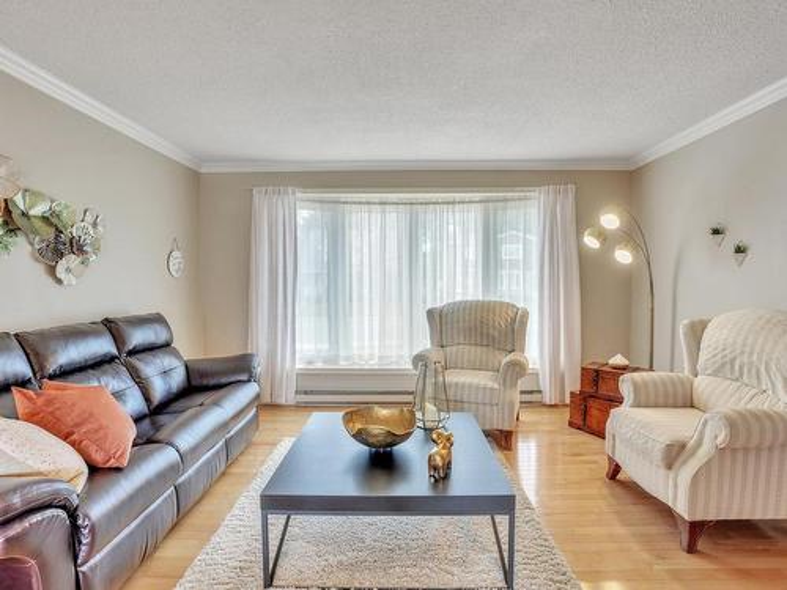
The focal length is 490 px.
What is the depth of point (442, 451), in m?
2.055
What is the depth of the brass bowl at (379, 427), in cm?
247.1
